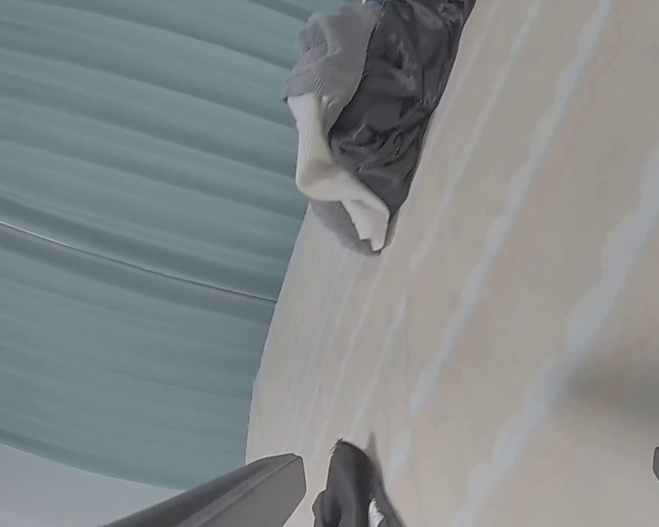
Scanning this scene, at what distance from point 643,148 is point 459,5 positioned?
311 millimetres

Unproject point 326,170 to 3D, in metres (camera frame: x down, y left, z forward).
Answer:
(-0.083, 0.005, 0.351)

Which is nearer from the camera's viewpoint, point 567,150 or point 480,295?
point 567,150

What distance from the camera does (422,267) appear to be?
25.7 centimetres

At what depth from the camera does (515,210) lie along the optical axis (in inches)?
6.55

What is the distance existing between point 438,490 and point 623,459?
0.112 meters

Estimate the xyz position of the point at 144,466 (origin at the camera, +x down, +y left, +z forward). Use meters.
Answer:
(1.257, 1.266, 2.356)

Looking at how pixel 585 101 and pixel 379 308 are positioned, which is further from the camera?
pixel 379 308

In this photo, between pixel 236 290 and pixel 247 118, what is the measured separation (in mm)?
773

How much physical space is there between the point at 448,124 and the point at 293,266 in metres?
0.946

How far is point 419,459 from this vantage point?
0.643 feet

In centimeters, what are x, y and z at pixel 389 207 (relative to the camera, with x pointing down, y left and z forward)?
(-5.1, -5.3, 34.6)

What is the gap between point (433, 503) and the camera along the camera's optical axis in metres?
0.172

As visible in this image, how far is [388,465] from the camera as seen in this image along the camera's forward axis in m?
0.233

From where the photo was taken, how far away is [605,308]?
0.329 ft

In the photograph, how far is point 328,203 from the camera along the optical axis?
380 mm

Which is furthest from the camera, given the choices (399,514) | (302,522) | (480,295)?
(302,522)

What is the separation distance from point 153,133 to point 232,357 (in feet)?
3.689

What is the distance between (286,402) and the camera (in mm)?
706

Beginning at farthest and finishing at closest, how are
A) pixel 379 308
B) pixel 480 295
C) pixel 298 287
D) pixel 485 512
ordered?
pixel 298 287
pixel 379 308
pixel 480 295
pixel 485 512

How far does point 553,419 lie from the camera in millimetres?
110

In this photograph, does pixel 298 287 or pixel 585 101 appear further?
pixel 298 287

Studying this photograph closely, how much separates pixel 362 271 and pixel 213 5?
1.456 m
